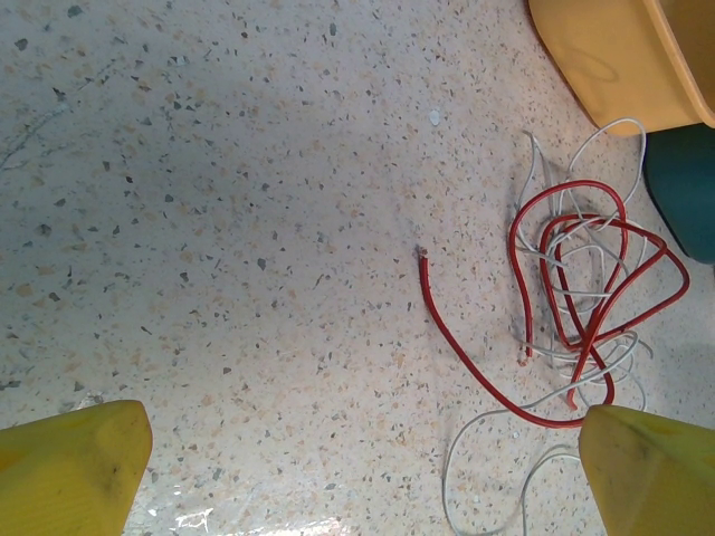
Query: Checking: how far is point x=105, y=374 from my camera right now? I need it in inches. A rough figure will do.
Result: It's about 5 inches away.
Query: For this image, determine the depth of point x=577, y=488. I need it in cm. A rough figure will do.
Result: I'd estimate 27 centimeters.
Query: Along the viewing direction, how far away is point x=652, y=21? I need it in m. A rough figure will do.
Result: Roughly 0.21 meters.
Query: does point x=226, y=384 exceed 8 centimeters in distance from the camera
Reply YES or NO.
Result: YES
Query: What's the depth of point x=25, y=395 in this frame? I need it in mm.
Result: Estimated at 120 millimeters.
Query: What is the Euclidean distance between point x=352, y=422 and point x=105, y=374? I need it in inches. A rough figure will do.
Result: My estimate is 4 inches.
